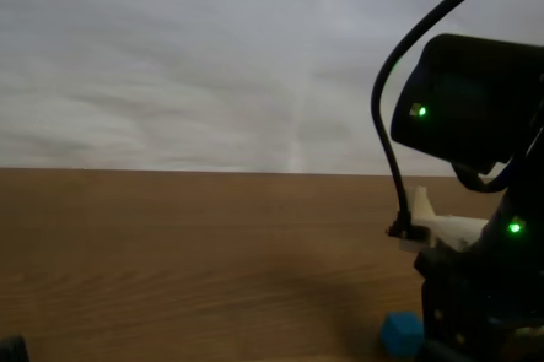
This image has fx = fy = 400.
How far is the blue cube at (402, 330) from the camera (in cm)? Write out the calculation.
True size ~ 3.7 cm
Opposite edges: (402, 312), (402, 356)
Apparent size = 356 - 312 = 44 px
Distance = focal length * true size / apparent size = 400 * 3.7 / 44 = 33.6 cm
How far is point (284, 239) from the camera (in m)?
0.49
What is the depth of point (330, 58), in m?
0.60
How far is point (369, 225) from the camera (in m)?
0.55
